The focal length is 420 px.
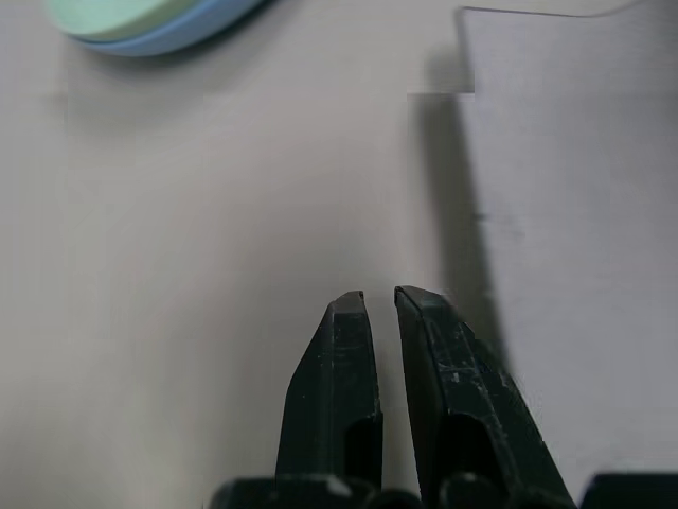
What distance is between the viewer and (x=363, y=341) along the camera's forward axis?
74 mm

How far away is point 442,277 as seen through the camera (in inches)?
4.43

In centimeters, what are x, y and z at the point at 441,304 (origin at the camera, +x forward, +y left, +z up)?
(8.2, -2.0, -1.0)

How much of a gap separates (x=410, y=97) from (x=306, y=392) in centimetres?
10.3

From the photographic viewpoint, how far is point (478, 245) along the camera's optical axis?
11.0 cm

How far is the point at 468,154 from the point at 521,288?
0.04 metres

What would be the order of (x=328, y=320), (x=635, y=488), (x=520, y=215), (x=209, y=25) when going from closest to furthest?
(x=635, y=488) → (x=328, y=320) → (x=520, y=215) → (x=209, y=25)

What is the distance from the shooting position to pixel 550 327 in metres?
0.10

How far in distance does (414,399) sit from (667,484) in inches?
1.46

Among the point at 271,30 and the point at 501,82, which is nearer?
the point at 501,82

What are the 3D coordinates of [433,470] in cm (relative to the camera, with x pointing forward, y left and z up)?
(6.5, -1.5, -3.4)

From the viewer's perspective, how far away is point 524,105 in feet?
0.38

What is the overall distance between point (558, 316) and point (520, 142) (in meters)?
0.05

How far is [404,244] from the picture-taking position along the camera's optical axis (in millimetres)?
122

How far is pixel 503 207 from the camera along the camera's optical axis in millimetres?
109

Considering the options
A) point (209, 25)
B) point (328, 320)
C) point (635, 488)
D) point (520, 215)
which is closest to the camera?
point (635, 488)

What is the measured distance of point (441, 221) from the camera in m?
0.12

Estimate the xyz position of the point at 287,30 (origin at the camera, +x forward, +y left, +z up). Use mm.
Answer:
(169, 21, 92)

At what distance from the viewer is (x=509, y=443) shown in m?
0.06

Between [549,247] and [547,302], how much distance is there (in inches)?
0.55

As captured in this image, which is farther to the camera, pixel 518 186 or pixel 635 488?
pixel 518 186

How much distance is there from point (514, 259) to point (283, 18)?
0.14 m

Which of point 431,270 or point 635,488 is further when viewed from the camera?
point 431,270
